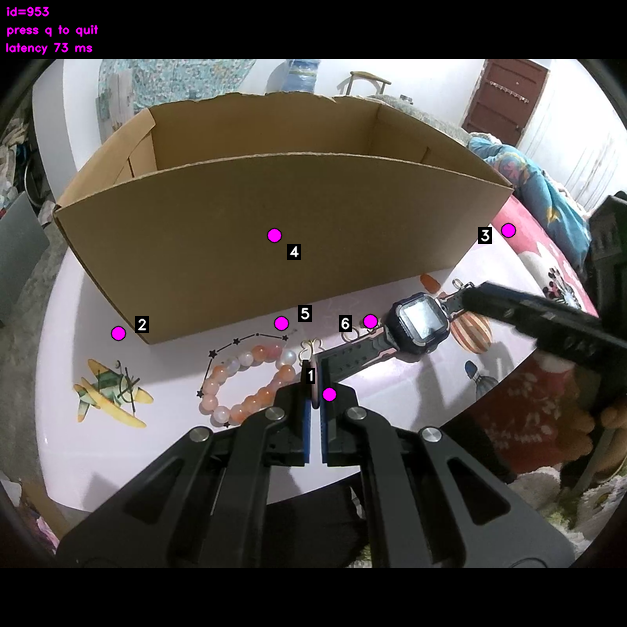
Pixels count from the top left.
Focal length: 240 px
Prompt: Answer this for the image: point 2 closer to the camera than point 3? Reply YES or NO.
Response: YES.

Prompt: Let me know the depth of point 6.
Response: Around 6.8 inches.

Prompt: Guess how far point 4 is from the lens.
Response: Around 4.0 inches.

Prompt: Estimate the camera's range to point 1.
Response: Around 3.6 inches.

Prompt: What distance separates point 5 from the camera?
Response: Around 6.3 inches.

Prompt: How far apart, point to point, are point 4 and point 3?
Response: Around 15.1 inches.

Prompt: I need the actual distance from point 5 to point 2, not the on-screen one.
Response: Around 4.9 inches.

